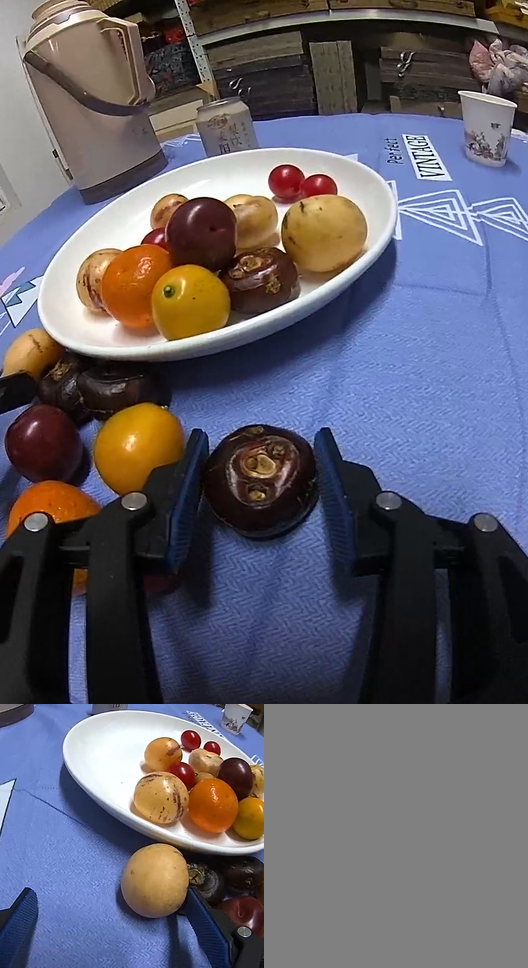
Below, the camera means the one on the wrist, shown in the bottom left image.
What distance separates the paper cup at <235, 715> from the camera?
0.349m
Would the tan round fruit at <154, 880> go between two walls 0.08m apart?
yes
I need to know which is nearer the camera, the tan round fruit at <154, 880> or the white oval plate at <109, 748>.
the tan round fruit
